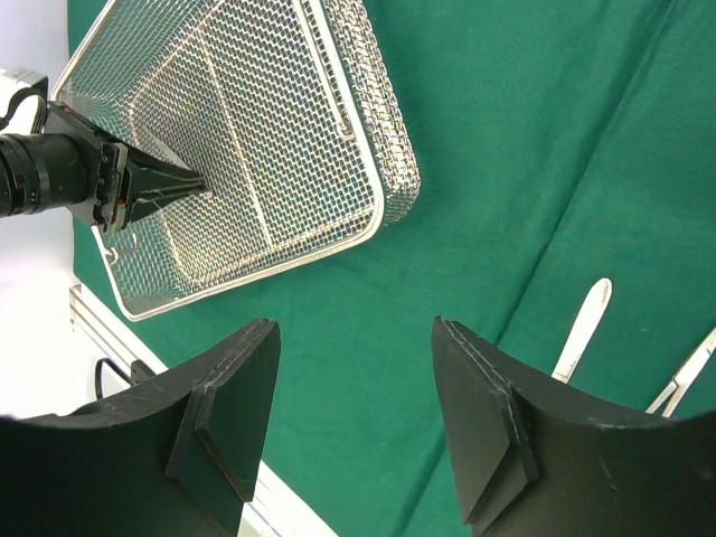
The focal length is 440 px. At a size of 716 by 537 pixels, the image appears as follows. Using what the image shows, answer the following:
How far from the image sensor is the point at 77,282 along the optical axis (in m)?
0.69

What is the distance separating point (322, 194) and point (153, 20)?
8.87 inches

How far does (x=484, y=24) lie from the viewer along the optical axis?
247 mm

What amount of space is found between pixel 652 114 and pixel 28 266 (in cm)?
76.9

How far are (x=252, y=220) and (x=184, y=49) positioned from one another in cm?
17.2

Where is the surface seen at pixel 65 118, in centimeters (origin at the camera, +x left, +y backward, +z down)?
(22.7, -34.1, -11.7)

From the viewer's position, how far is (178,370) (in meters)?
0.10

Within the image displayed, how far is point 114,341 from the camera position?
648mm

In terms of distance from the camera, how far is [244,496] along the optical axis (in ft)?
0.35

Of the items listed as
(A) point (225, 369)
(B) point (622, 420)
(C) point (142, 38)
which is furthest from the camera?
(C) point (142, 38)

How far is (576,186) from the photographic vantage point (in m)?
0.24

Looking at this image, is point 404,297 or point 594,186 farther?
point 404,297

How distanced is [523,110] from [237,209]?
26.3 centimetres

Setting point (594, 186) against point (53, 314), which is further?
point (53, 314)

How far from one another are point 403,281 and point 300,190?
0.12 metres

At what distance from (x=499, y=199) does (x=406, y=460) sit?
0.22 metres

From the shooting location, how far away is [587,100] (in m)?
0.23

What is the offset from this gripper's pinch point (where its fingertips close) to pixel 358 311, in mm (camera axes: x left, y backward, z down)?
(-5, -202, 17)

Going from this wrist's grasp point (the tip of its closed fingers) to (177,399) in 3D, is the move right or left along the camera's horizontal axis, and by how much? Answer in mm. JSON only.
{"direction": "left", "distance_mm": 28}

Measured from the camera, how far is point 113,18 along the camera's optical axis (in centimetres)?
37.0

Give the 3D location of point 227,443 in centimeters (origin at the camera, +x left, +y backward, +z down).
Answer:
(2.7, -9.3, 3.8)

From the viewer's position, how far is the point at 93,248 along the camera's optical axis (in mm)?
625

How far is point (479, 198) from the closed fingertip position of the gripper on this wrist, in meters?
0.16

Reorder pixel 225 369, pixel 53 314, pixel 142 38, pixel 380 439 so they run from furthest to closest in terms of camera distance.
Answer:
pixel 53 314 > pixel 142 38 > pixel 380 439 > pixel 225 369

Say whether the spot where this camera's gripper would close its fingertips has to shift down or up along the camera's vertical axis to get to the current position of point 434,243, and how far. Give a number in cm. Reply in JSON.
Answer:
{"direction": "up", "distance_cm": 3.5}

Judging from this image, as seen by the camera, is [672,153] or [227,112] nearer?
[672,153]

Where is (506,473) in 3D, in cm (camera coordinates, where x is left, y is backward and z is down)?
(-2.6, -7.7, 3.6)
